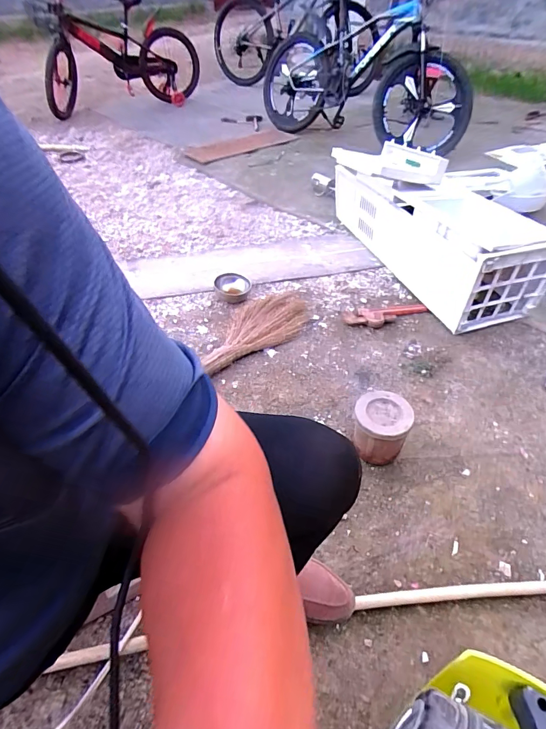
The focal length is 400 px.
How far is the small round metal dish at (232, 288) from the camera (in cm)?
147.1
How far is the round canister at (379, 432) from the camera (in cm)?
92.7
